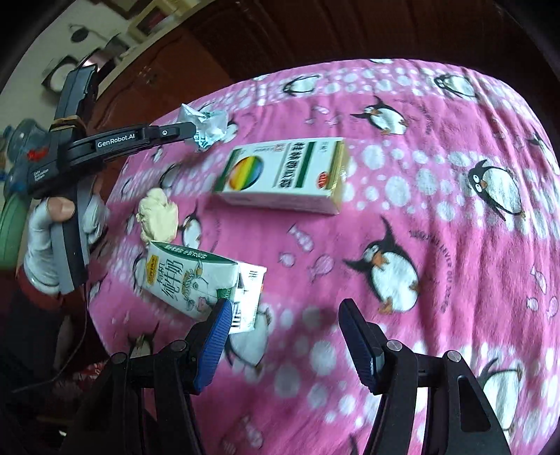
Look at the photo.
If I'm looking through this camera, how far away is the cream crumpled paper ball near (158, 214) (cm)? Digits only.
19.6
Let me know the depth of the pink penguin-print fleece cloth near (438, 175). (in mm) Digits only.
120
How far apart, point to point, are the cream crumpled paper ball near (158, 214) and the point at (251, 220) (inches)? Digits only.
4.1
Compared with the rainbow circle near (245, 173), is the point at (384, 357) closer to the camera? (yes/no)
yes
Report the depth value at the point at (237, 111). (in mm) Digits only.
250
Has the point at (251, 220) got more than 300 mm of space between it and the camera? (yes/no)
no
